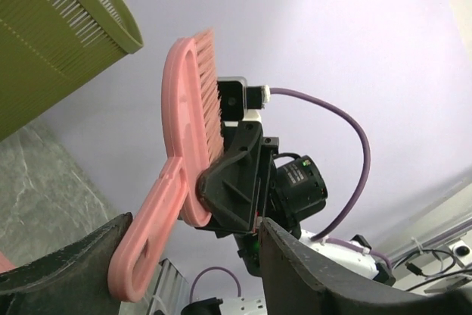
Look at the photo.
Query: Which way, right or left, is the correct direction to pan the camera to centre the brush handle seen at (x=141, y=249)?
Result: left
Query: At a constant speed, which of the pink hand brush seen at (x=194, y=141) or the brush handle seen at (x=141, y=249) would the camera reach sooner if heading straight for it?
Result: the brush handle
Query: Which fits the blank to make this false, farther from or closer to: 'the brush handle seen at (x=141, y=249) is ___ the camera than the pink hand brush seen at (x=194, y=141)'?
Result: farther from
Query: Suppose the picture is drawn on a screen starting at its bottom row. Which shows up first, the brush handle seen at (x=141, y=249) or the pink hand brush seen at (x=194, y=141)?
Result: the brush handle
